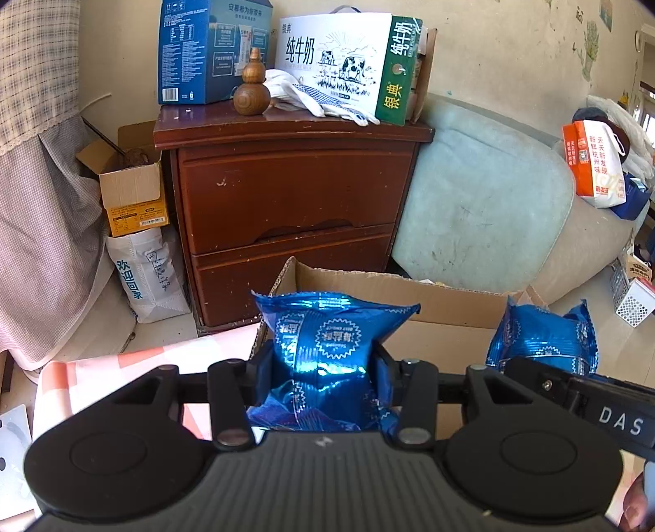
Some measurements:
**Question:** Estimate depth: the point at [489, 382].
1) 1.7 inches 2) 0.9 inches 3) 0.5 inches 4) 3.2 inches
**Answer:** 4

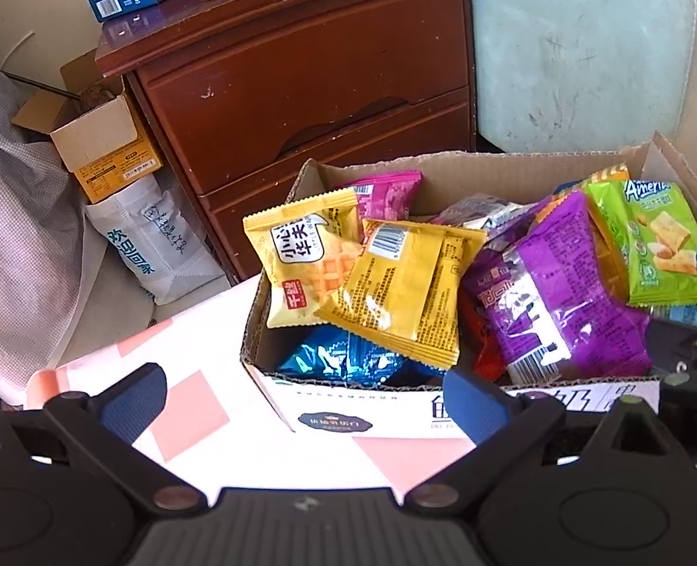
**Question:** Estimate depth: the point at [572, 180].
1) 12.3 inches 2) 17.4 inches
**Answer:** 1

